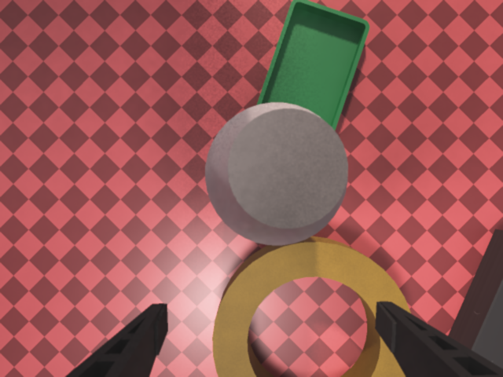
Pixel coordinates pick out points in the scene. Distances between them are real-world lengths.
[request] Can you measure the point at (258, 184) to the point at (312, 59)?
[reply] Approximately 163mm
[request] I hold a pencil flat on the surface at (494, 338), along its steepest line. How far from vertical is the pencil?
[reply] Approximately 90 degrees
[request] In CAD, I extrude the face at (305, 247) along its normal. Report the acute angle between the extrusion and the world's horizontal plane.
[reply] Approximately 90 degrees
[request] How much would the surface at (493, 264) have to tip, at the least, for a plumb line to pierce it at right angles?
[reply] Approximately 90 degrees
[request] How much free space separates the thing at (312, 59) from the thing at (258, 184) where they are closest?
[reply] Approximately 8mm
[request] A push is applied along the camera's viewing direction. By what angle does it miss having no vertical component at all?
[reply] Approximately 90 degrees
